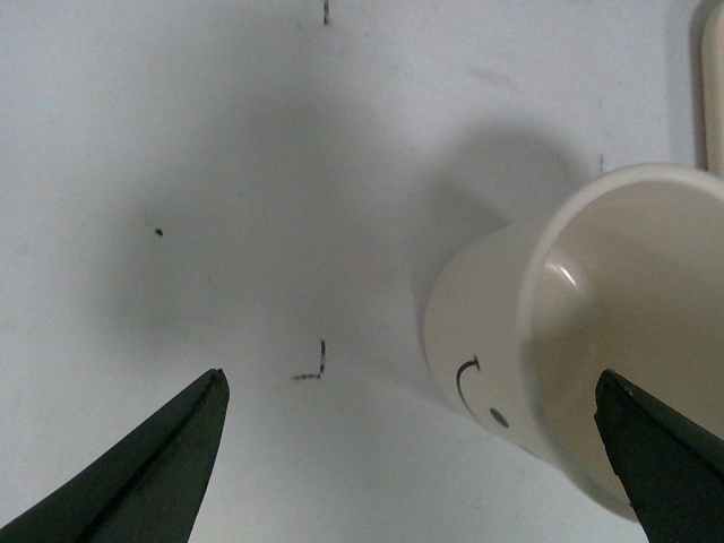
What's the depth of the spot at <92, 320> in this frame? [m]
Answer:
0.167m.
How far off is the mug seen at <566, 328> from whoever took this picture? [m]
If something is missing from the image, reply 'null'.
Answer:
0.205m.
